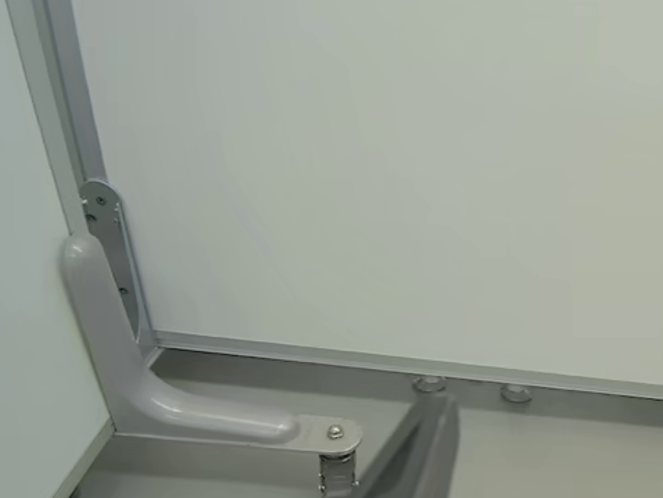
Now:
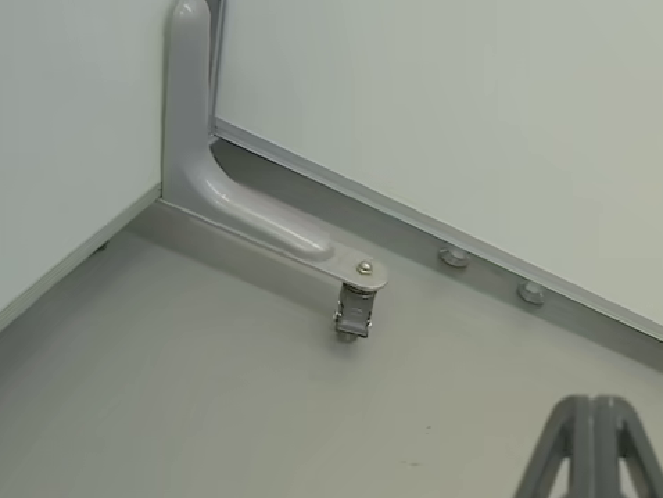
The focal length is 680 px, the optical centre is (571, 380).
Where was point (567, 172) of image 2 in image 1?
[505, 271]
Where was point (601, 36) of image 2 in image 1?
[489, 135]
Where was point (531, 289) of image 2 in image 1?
[514, 389]
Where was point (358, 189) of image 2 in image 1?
[311, 352]
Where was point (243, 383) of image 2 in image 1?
out of view
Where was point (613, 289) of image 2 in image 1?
[591, 364]
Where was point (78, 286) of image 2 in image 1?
out of view
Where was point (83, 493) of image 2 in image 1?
out of view
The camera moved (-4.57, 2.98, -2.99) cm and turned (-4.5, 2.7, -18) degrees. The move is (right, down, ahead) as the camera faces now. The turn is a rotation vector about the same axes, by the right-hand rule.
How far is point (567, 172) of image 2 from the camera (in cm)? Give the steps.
In image 1: (505, 271)
Lens distortion: small
Without the rotation = (505, 271) rotated by (4.5, -2.7, 18) degrees = (518, 195)
Disparity in x = 518 - 567 = -49 px
Pixels from centre = 518 - 571 = -53 px
Depth = (focal length * move right - pixels from centre * move ahead) / disparity = (680 * (-4.57) - (-53) * (-2.99)) / (-49) = (-3107.6 - 158.47) / (-49) = -3266.07 / (-49) = 66.7 cm
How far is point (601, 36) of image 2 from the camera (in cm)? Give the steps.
In image 1: (489, 135)
Lens distortion: small
Without the rotation = (489, 135) rotated by (4.5, -2.7, 18) degrees = (545, 53)
Disparity in x = 545 - 601 = -56 px
Pixels from centre = 545 - 571 = -26 px
Depth = (focal length * move right - pixels from centre * move ahead) / disparity = (680 * (-4.57) - (-26) * (-2.99)) / (-56) = (-3107.6 - 77.74) / (-56) = -3185.34 / (-56) = 56.9 cm
